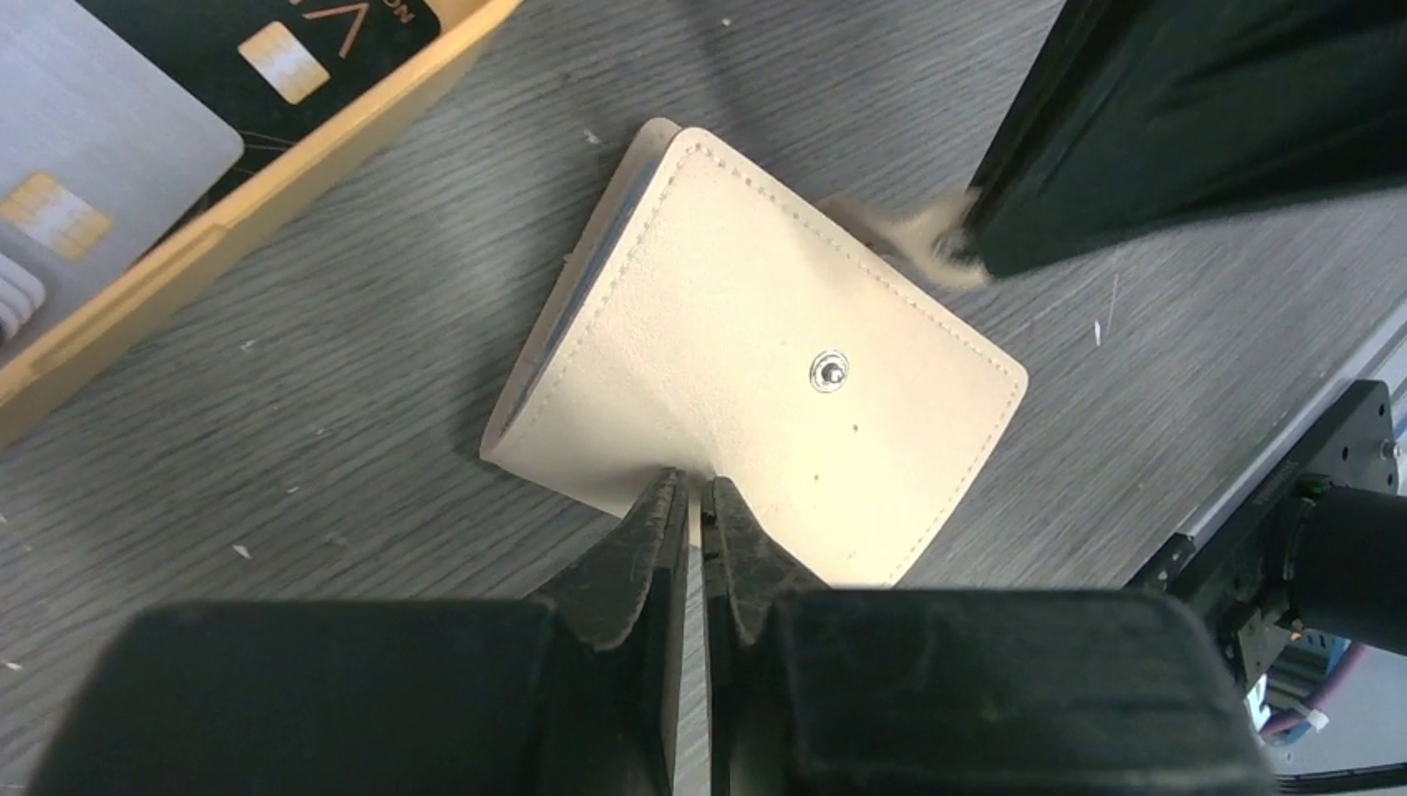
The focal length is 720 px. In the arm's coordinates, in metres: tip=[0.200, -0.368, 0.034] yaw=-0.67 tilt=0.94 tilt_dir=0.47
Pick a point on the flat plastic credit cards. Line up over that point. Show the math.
Flat plastic credit cards: pixel (85, 183)
Spot straight below the gripper: (651, 476)
Gap right in the picture ≈ -0.099 m
Gap up in the picture ≈ 0.052 m
Picture right, in the arm's axes = (cos(yaw), sin(yaw)) = (cos(-0.67), sin(-0.67)) = (0.784, -0.621)
Picture up, in the arm's axes = (-sin(yaw), cos(yaw)) = (0.621, 0.784)
Move = gap right * picture right + gap up * picture up = -0.099 * (0.784, -0.621) + 0.052 * (0.621, 0.784) = (-0.045, 0.102) m
Target = tip + move = (0.200, -0.368) + (-0.045, 0.102) = (0.155, -0.266) m
Distance to move = sqrt((-0.045)^2 + 0.102^2) = 0.111 m
Lined up before the move (within 0.02 m)? 0.111 >= 0.02, so no
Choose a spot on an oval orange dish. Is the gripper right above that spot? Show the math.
Oval orange dish: pixel (249, 209)
Spot straight below the gripper: (651, 476)
Gap right in the picture ≈ -0.077 m
Gap up in the picture ≈ 0.044 m
Picture right, in the arm's axes = (cos(yaw), sin(yaw)) = (cos(-0.67), sin(-0.67)) = (0.784, -0.621)
Picture up, in the arm's axes = (-sin(yaw), cos(yaw)) = (0.621, 0.784)
Move = gap right * picture right + gap up * picture up = -0.077 * (0.784, -0.621) + 0.044 * (0.621, 0.784) = (-0.033, 0.082) m
Target = tip + move = (0.200, -0.368) + (-0.033, 0.082) = (0.167, -0.286) m
Distance to move = sqrt((-0.033)^2 + 0.082^2) = 0.088 m
Lined up (within 0.02 m)? 0.088 >= 0.02, so no
